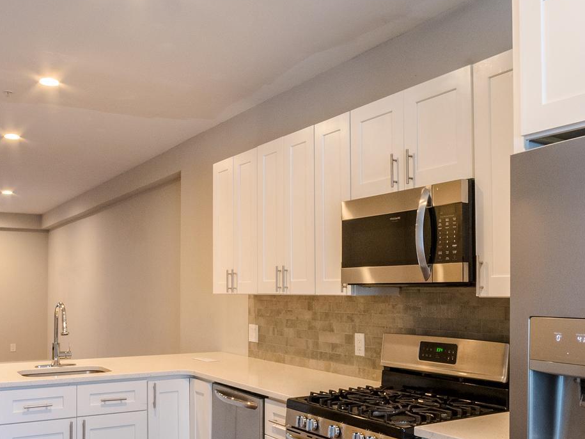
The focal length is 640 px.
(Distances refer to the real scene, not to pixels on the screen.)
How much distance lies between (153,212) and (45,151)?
120 cm

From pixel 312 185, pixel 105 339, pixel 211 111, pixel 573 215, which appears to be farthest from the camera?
pixel 105 339

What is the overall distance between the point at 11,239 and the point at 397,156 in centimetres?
957

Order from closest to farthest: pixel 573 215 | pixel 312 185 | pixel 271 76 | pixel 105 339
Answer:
pixel 573 215 < pixel 312 185 < pixel 271 76 < pixel 105 339

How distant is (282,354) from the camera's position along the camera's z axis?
4.12 m

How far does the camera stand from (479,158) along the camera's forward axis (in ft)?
7.87

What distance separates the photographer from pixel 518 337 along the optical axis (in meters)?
1.72

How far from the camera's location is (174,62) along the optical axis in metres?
3.75

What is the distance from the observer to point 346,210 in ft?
9.76

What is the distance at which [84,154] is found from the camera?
6.18 metres

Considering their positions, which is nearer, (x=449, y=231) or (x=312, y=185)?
(x=449, y=231)

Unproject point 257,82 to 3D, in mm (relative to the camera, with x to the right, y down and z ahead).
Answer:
(-220, -819, 4105)

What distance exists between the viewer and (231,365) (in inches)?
157

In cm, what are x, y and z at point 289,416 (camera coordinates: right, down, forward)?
(-1, 87, 276)

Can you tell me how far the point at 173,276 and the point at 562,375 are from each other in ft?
16.0

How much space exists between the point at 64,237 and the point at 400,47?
7.96m

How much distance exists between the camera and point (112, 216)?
7927mm

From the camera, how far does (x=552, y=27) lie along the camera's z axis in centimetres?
184

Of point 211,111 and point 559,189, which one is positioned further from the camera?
point 211,111

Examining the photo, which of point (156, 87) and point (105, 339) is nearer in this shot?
point (156, 87)

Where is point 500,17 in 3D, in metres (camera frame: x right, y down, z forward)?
(0.87, -0.83, 2.84)

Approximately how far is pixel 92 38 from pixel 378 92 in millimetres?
1489

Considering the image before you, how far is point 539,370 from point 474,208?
85cm
